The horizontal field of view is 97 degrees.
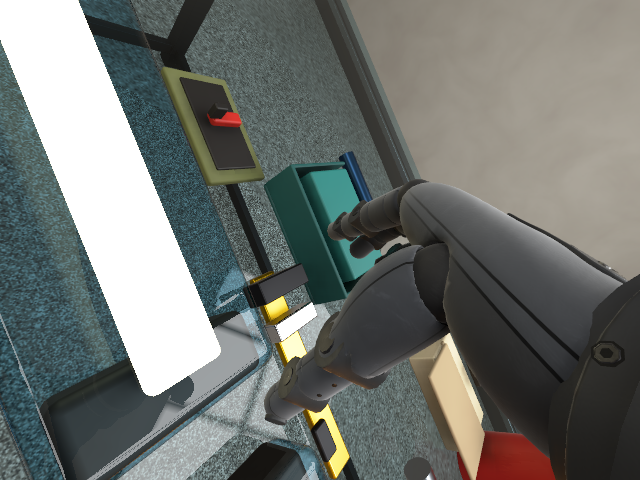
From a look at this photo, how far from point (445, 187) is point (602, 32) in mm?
2729

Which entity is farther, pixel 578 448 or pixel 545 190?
pixel 545 190

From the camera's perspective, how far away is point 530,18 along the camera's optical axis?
1.958 metres

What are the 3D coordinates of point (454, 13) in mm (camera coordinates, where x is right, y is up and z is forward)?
(1052, 1772, 2207)

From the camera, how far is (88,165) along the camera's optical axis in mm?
159

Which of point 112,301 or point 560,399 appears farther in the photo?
point 112,301

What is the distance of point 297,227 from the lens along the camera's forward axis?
32.7 cm

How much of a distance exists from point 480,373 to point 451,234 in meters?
0.037

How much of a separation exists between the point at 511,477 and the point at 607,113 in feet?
8.045

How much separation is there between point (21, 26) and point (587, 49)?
2.774 meters

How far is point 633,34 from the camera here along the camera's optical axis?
170.8 centimetres

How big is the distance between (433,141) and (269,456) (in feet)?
8.974

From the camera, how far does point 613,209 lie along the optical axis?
6.366 feet

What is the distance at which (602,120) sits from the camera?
1.870 m

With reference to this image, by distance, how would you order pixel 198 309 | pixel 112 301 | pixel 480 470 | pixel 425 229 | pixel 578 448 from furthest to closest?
1. pixel 480 470
2. pixel 198 309
3. pixel 112 301
4. pixel 425 229
5. pixel 578 448

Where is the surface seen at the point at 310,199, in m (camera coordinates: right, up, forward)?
(-0.011, 0.046, 0.321)

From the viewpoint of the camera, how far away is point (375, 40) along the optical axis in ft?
8.558

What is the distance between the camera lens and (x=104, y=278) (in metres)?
0.150

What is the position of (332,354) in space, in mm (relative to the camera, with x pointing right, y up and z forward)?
(4, -41, 101)

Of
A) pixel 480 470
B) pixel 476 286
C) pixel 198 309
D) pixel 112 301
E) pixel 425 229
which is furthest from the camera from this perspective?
pixel 480 470

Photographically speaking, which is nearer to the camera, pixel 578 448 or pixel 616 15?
pixel 578 448

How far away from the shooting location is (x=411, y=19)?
7.851 feet

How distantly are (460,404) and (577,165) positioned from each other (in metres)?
2.378
